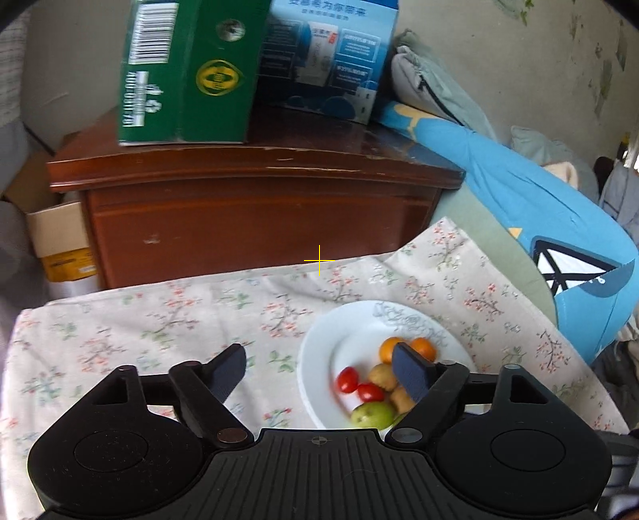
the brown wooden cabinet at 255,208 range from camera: 0.299 metres
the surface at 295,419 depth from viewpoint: 0.241 metres
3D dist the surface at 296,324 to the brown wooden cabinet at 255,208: 0.131 metres
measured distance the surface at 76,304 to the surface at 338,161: 0.331 metres
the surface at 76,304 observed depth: 0.253 metres
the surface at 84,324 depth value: 0.244 metres
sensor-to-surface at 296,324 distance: 0.320 metres
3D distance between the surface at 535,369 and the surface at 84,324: 0.529 metres
